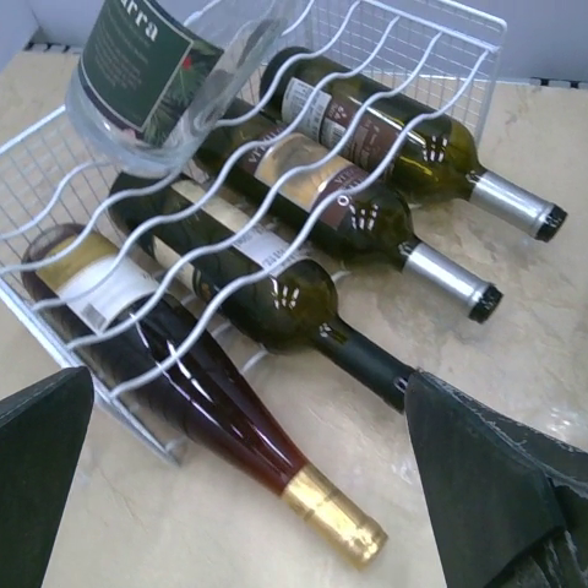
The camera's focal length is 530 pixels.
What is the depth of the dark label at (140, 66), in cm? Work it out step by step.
Physical size ~ 6.8 cm
Edges: (92, 33), (191, 102)
Size in the image = sqrt((191 - 92)**2 + (102 - 33)**2) = 121 px
Depth = focal length * physical size / size in the image = 530 * 6.8 / 121 = 29.8 cm
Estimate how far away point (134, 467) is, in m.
0.386
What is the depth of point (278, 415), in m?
0.394
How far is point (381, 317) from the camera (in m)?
0.426
